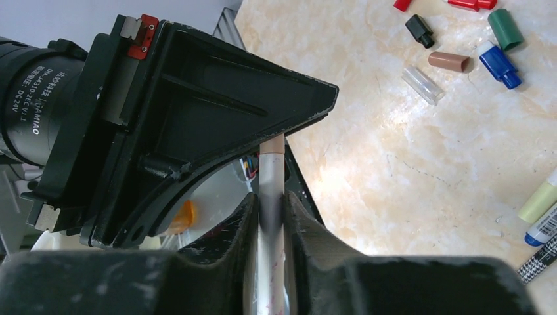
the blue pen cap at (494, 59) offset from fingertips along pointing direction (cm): 11.3
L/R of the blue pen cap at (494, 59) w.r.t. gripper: right
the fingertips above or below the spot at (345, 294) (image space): above
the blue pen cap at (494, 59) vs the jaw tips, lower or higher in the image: higher
